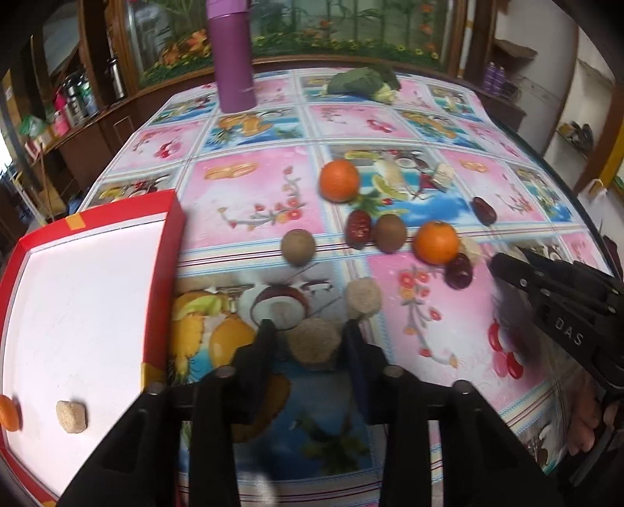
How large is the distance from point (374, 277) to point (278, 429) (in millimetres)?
107

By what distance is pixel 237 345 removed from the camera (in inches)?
4.92

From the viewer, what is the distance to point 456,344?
122 millimetres

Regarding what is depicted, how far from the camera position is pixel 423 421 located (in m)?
0.053

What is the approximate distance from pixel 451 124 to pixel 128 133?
149.2 cm

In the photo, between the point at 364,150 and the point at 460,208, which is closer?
the point at 460,208

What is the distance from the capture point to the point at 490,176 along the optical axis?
23.1cm

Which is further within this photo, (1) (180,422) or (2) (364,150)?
(2) (364,150)

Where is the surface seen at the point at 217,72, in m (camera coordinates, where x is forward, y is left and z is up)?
(0.265, 0.143, 0.298)

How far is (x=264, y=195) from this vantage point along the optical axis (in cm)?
19.5

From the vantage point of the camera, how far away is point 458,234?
0.567 feet

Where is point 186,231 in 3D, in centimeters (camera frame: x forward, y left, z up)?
(17.5, 9.9, 2.6)

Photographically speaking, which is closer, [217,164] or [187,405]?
[187,405]

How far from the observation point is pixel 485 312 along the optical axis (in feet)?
0.434

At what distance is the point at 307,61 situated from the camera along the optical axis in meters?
0.859

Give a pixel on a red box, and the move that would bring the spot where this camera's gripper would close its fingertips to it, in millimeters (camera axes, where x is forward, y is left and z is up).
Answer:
[168, 249], offset (7, 92, 44)

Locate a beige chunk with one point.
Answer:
(71,416)

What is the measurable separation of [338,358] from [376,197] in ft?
0.448

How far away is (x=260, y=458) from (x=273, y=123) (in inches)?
13.71
